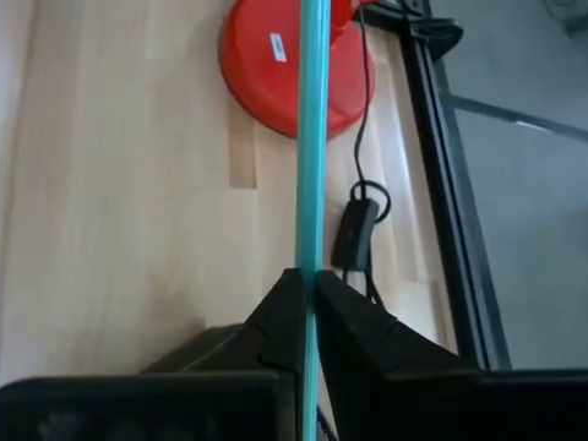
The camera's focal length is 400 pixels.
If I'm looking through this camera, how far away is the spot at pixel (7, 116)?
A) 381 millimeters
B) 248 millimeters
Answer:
B
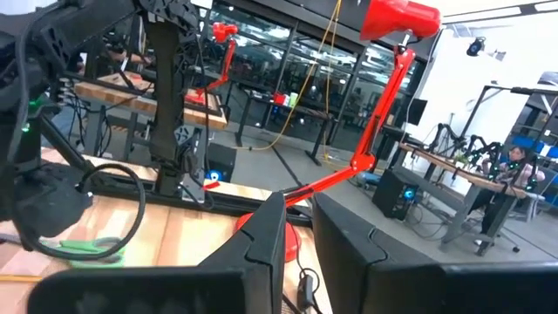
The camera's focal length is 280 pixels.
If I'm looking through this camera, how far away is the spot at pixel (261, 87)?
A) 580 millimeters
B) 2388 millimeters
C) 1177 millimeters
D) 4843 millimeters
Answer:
D
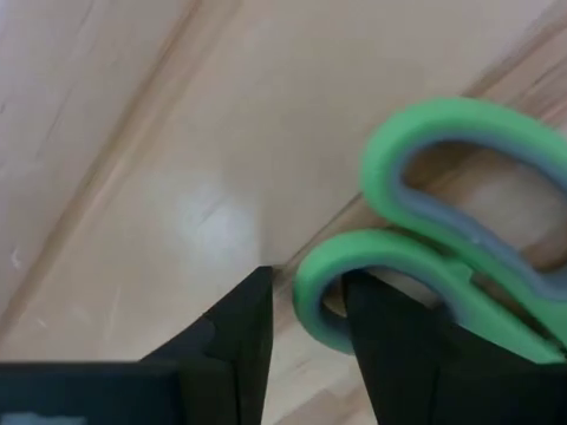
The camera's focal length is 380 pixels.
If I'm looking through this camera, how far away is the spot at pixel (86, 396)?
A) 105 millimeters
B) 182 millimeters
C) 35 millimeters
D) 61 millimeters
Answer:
C
